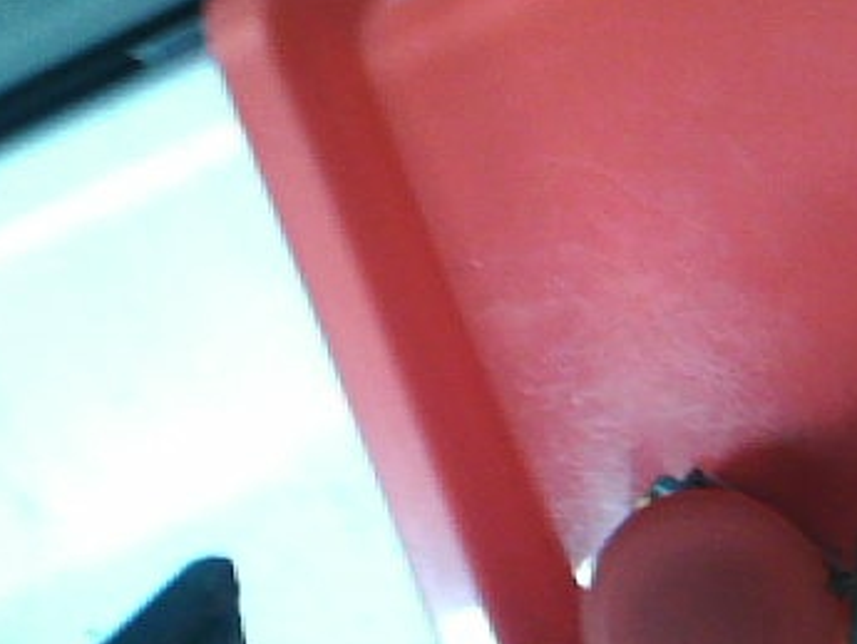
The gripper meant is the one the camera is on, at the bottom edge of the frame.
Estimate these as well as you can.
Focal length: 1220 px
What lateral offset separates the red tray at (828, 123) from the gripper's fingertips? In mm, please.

right 58

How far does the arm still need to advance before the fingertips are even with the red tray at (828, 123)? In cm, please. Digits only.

16.2

